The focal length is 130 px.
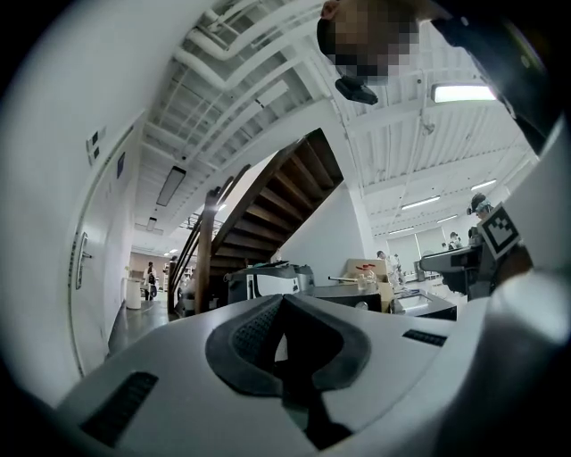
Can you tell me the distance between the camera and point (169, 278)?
261.0 cm

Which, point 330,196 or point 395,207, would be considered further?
point 395,207

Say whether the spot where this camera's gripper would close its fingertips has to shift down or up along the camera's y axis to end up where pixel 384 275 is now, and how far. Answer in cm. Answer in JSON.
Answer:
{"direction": "down", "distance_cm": 55.8}

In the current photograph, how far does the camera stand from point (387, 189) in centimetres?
232.3

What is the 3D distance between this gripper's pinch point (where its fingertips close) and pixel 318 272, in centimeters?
223.9

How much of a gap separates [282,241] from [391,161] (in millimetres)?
2445

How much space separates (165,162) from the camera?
152.6cm

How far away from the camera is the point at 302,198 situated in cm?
204.7

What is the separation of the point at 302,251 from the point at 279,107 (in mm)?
2133

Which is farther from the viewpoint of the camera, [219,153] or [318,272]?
[318,272]

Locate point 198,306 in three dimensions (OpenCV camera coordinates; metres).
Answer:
(-1.085, 1.016, 1.463)

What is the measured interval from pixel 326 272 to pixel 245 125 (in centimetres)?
237.6

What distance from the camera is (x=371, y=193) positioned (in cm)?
243.8

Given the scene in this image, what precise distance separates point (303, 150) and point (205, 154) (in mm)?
1176

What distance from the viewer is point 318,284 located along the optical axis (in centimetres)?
210.6

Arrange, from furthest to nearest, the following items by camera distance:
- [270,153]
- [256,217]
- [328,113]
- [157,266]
1. [157,266]
2. [256,217]
3. [270,153]
4. [328,113]

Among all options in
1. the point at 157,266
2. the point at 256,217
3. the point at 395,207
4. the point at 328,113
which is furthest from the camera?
the point at 157,266

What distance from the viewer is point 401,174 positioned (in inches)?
82.26

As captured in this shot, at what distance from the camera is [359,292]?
0.681m

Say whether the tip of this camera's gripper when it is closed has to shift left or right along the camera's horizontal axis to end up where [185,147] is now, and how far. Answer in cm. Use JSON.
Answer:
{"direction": "left", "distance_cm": 109.8}

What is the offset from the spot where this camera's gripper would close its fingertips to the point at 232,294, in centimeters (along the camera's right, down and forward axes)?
(-48.9, 59.5, 109.9)

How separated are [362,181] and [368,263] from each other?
1.649 metres

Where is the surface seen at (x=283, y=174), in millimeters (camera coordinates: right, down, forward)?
(24, -702, 1648)

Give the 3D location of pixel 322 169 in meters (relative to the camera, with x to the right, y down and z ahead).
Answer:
(0.594, -0.871, 1.805)

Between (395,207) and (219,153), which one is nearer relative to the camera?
(219,153)

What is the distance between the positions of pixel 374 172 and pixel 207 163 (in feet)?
9.057

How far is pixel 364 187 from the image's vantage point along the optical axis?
252.4 centimetres
